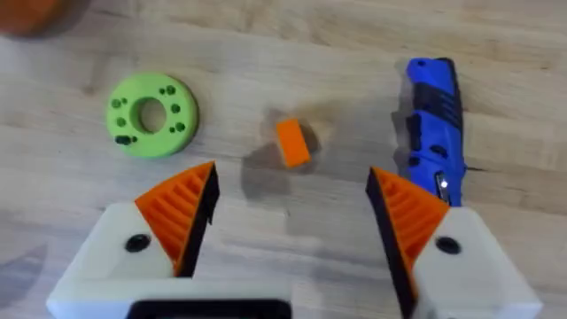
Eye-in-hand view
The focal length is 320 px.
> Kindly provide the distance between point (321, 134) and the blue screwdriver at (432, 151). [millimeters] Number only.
111
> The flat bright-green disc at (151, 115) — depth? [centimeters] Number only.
34.4
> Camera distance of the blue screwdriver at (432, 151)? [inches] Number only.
12.1
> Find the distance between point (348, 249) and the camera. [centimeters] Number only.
35.5
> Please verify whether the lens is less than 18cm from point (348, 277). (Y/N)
N
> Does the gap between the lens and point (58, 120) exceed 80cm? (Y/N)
N
